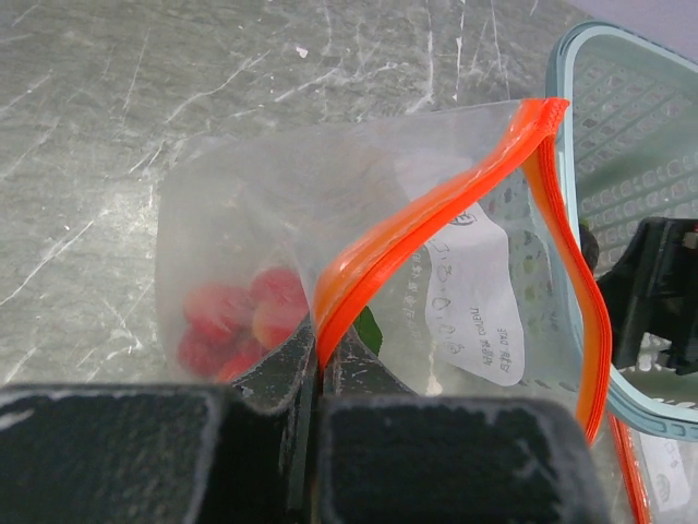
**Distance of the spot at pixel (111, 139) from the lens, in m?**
0.346 m

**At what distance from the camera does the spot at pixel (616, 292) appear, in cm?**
28.8 cm

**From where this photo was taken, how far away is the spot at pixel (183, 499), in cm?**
3.4 cm

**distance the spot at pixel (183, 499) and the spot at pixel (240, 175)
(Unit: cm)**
36.4 cm

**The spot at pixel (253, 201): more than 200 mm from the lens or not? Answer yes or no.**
Yes

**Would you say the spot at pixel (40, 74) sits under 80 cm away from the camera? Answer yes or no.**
Yes

